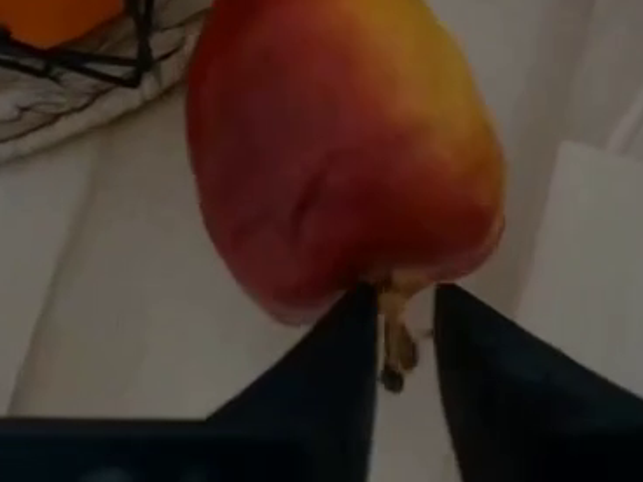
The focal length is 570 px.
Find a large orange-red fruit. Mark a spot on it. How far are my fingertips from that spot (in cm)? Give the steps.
Where the fingertips would meet: at (412, 314), depth: about 11.0 cm
Large orange-red fruit: at (346, 158), depth: about 10.7 cm
Ahead = object depth - fingertip depth = 10.7 - 11.0 = -0.3 cm
Right of the fingertips: about -1.3 cm
Down from the fingertips: about -3.0 cm
Straight-line distance = sqrt(ahead^2 + right^2 + down^2) = sqrt((-0.3)^2 + (-1.3)^2 + (-3.0)^2) = 3.3 cm
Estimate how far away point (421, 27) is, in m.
0.120
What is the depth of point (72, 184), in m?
0.172
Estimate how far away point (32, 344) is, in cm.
17.0
